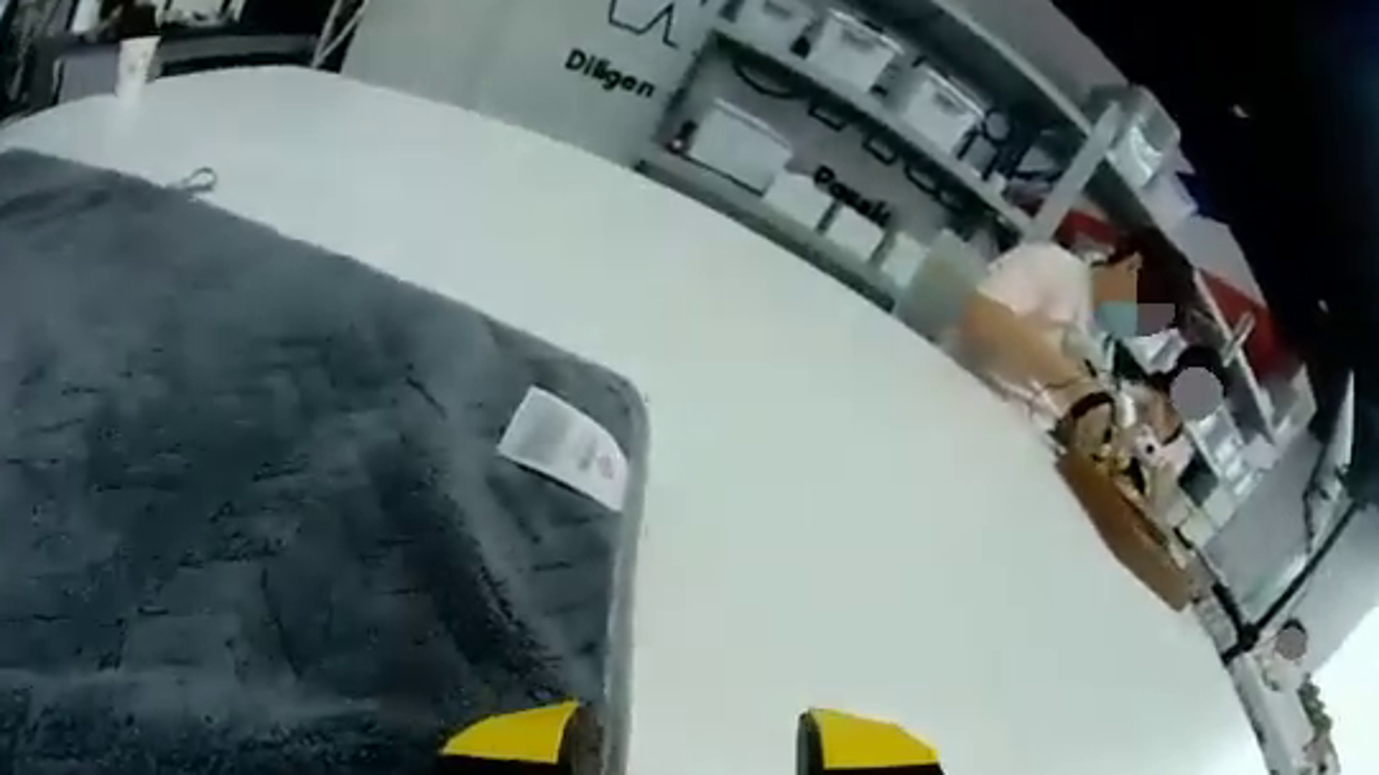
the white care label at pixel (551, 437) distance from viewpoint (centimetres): 16
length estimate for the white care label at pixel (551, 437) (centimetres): 4
